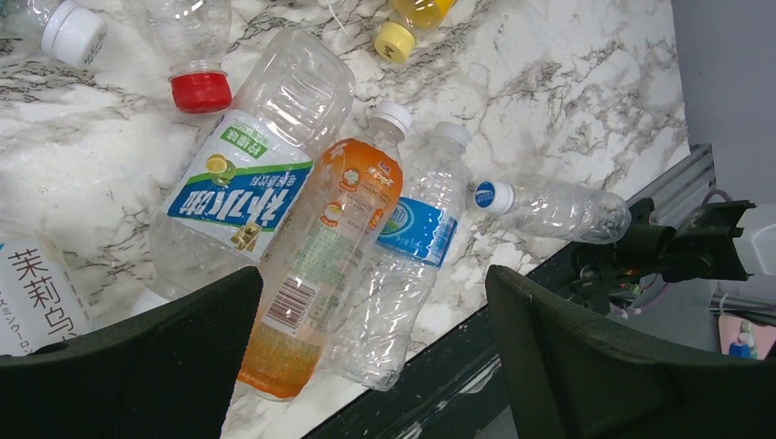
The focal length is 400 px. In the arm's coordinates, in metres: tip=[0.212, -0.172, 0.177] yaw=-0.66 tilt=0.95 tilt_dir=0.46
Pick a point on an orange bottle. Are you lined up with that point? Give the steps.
Orange bottle: at (320, 265)
Where the gripper would land, going straight down: (275, 245)
Offset right in the image ~ 0.024 m
Offset up in the image ~ -0.013 m
Image right, in the arm's axes = (cos(yaw), sin(yaw)) = (cos(-0.66), sin(-0.66)) = (0.790, -0.613)
Image up, in the arm's axes = (-sin(yaw), cos(yaw)) = (0.613, 0.790)
Move = offset right * image right + offset up * image up = 0.024 * (0.790, -0.613) + (-0.013) * (0.613, 0.790) = (0.011, -0.025) m
New position = tip + move = (0.212, -0.172) + (0.011, -0.025) = (0.223, -0.197) m
Distance to move = sqrt(0.011**2 + (-0.025)**2) = 0.027 m
Lined up (within 0.02 m)? 0.027 >= 0.02, so no
